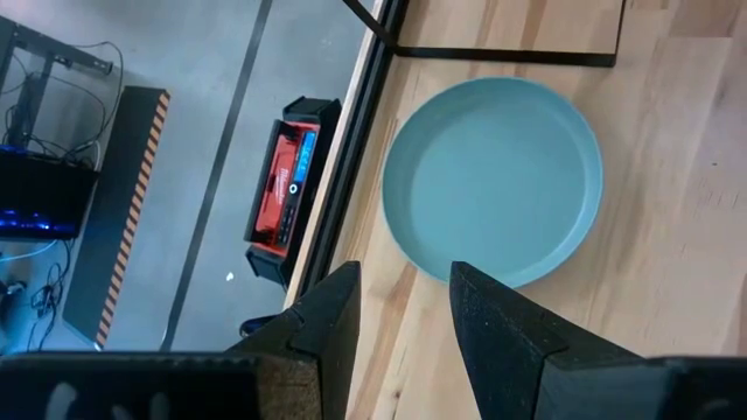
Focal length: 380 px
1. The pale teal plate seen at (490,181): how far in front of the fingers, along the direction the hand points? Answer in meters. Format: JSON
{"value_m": 0.230}
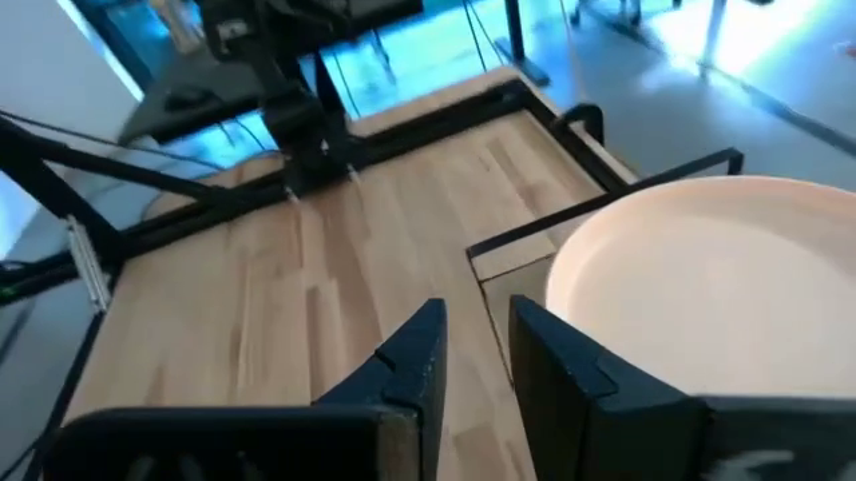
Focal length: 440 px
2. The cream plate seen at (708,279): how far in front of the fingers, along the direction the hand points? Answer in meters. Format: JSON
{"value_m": 0.137}
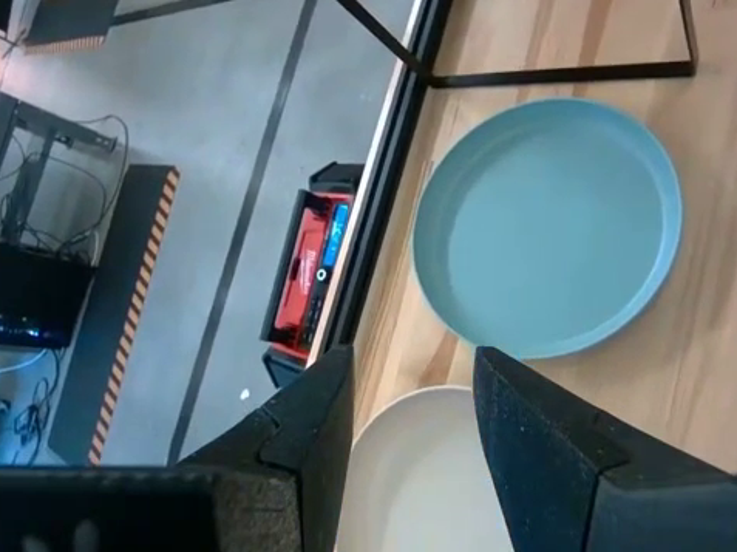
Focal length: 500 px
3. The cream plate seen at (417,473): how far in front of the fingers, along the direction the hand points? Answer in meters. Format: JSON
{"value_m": 0.211}
